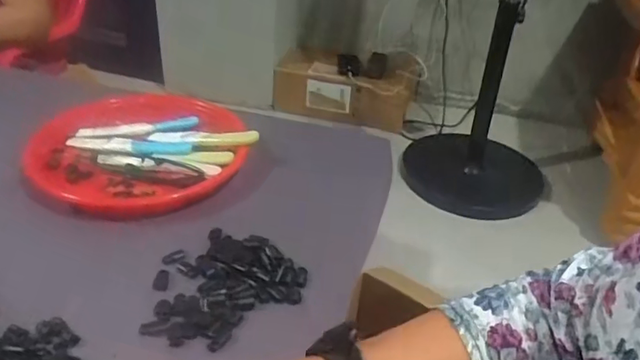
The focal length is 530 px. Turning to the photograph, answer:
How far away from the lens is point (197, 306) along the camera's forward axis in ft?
1.503

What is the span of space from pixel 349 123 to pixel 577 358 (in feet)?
5.965

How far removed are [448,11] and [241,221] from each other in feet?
5.854

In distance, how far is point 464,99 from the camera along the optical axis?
2286mm

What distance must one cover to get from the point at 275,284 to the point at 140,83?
1.899 metres

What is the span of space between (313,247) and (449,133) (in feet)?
4.118

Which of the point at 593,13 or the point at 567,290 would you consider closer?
the point at 567,290

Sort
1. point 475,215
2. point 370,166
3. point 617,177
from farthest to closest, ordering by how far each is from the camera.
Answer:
point 475,215 → point 617,177 → point 370,166

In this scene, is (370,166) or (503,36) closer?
(370,166)

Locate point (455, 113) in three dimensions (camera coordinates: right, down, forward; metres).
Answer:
(0.552, -0.272, 2.169)

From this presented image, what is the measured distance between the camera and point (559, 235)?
163.3 cm

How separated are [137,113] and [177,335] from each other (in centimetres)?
41.8

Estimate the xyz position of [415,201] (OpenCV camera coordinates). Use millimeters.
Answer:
(272, 60, 1516)

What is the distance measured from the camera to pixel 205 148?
672mm

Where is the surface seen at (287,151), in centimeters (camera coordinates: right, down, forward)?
(-4.6, -4.1, 75.4)

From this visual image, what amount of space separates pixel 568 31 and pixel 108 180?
1894 mm

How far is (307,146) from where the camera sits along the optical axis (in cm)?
75.1

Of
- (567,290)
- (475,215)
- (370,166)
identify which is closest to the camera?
(567,290)

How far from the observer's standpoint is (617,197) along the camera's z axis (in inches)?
55.91

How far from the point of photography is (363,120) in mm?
2045

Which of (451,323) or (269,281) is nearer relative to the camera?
(451,323)

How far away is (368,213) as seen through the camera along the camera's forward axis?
832mm

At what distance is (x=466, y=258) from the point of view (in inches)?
59.84
